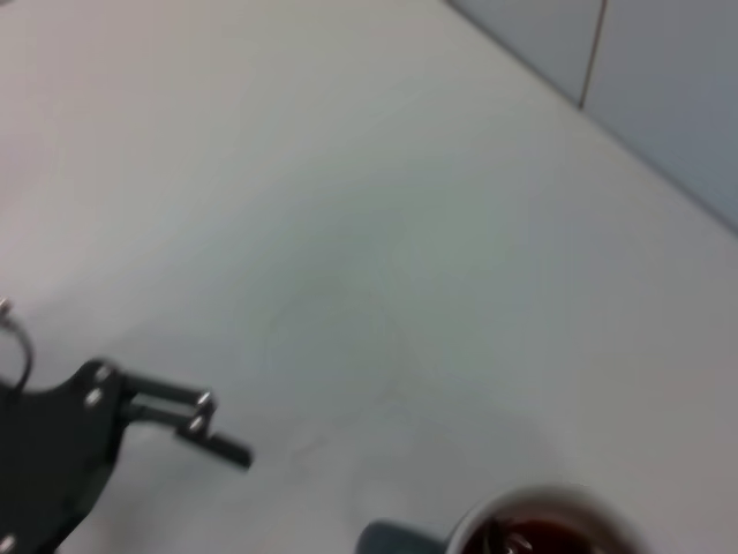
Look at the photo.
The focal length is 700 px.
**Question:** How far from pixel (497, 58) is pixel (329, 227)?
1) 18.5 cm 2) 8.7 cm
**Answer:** 1)

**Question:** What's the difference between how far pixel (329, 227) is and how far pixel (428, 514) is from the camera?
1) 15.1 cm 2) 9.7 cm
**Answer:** 2)

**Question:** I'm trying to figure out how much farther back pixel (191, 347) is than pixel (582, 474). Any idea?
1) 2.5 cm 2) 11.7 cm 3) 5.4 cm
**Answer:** 3)

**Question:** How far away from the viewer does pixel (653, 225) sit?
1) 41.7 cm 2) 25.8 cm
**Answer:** 1)

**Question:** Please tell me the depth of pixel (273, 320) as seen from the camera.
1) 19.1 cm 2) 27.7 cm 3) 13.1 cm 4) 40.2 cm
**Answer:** 4)

